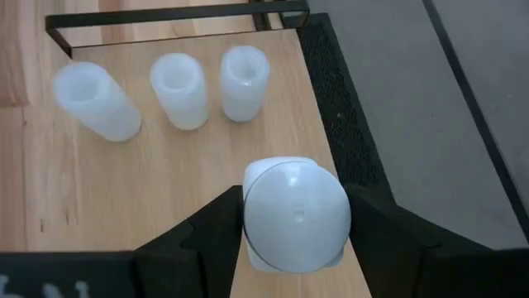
Prompt: If this camera image were flipped horizontally twice, which side of the white bottle at (91,96) would the white cap at (296,202) be on: right or left?
A. left B. right
Response: B

Prompt: If two balls were rolled at equal speed straight from the camera, one to the white bottle at (91,96) and one to the white cap at (296,202), which object would be hit first, the white bottle at (91,96) or the white cap at (296,202)?
A. the white bottle B. the white cap
Response: B

Prompt: For the white cap at (296,202) to have a smaller x coordinate than the white bottle at (91,96), which way must the x-axis increase across the image: right or left?
A. right B. left
Response: B

Prompt: Looking from the bottom of the picture upward, is the white cap at (296,202) seen earlier than the white bottle at (91,96)?
A. yes B. no
Response: A

